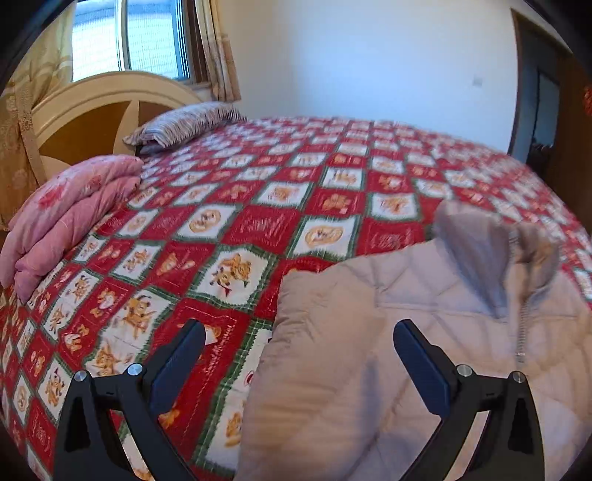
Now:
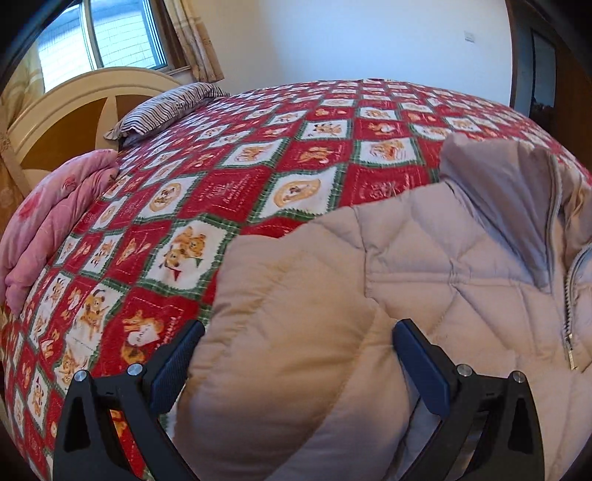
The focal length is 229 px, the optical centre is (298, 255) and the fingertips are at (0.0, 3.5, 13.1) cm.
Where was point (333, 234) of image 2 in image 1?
[355, 275]
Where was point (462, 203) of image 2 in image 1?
[444, 258]
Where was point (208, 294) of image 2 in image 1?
[259, 309]
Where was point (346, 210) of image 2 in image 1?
[363, 258]
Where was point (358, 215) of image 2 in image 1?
[372, 263]
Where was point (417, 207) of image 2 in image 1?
[413, 259]
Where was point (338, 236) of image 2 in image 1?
[358, 277]
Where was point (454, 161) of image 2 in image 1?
[443, 226]
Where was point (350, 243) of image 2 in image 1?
[366, 282]
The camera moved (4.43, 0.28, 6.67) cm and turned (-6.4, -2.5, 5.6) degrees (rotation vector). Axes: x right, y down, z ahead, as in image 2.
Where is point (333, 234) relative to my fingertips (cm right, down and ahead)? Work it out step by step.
In image 1: (355, 275)
Lens distortion: too large to triangulate
Depth by eye ≈ 14.9 cm
Right of the camera = (x - centre x) * depth / focal length = (333 - 298) * 14.9 / 229 = 2.3 cm
Down from the camera = (y - centre y) * depth / focal length = (234 - 255) * 14.9 / 229 = -1.4 cm
From the fingertips = (right, down, depth) - fingertips = (2.3, -1.4, 14.9) - (0.0, 3.5, 13.1) = (2.3, -4.9, 1.8) cm
If I closed now, would that point be between the fingertips? no
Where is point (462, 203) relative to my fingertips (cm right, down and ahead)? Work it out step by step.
In image 1: (444, 258)
Lens distortion: too large to triangulate
Depth by eye ≈ 14.0 cm
Right of the camera ≈ 12.8 cm
Down from the camera ≈ -4.0 cm
From the fingertips = (right, down, depth) - fingertips = (12.8, -4.0, 14.0) - (0.0, 3.5, 13.1) = (12.8, -7.5, 0.9) cm
If I closed now, would that point be between the fingertips? no
